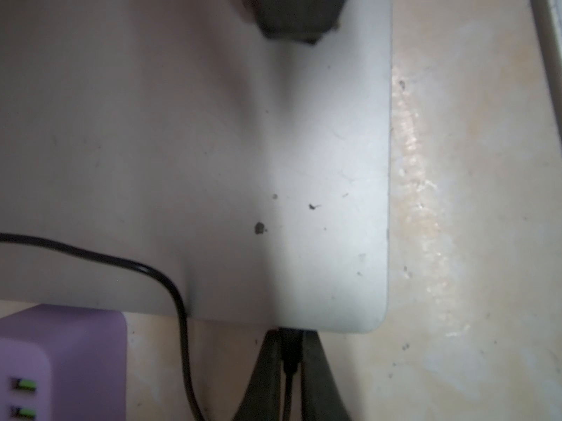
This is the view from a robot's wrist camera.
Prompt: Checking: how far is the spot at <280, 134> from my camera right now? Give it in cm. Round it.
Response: roughly 8 cm

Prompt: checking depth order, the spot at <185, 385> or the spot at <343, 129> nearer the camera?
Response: the spot at <343, 129>

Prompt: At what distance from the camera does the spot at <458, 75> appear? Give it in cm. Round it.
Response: roughly 8 cm

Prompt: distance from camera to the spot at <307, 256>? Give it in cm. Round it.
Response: roughly 8 cm

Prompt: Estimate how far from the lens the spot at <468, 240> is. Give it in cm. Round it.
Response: roughly 9 cm

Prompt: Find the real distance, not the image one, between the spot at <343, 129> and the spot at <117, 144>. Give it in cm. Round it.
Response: roughly 9 cm

